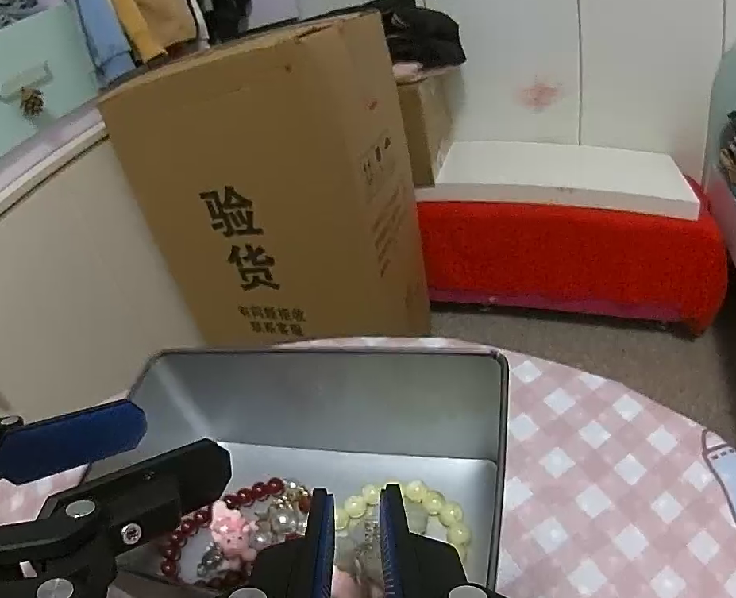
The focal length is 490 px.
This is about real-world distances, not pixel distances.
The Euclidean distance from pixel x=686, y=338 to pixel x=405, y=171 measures 87.9 centimetres.
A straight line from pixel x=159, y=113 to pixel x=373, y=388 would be 74.8 centimetres long.
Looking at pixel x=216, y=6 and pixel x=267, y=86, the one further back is pixel x=216, y=6.
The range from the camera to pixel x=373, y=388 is 18.6 centimetres.
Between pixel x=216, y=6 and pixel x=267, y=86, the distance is 66.7 centimetres.
